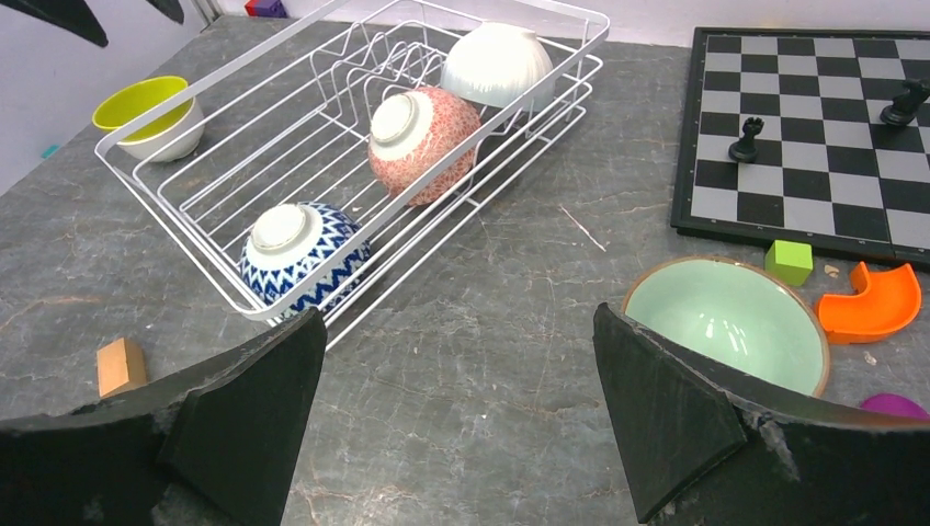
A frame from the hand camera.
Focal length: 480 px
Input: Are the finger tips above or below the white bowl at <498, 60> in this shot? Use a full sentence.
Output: In the shot, the finger tips are below the white bowl at <498, 60>.
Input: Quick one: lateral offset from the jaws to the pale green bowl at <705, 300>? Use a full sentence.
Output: I need to move sideways to line up with the pale green bowl at <705, 300>, and the move is 17.0 centimetres right.
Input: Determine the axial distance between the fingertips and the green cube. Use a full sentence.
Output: The axial distance from the jaws to the green cube is 15.0 centimetres.
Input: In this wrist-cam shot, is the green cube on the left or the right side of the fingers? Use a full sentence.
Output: With respect to the fingers, the green cube is located on the right.
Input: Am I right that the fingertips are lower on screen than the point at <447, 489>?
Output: No.
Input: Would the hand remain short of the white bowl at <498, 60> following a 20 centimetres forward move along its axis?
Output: Yes.
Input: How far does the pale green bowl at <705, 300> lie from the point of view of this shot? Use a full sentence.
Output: Looking through the camera, the pale green bowl at <705, 300> is about 32.8 centimetres away.
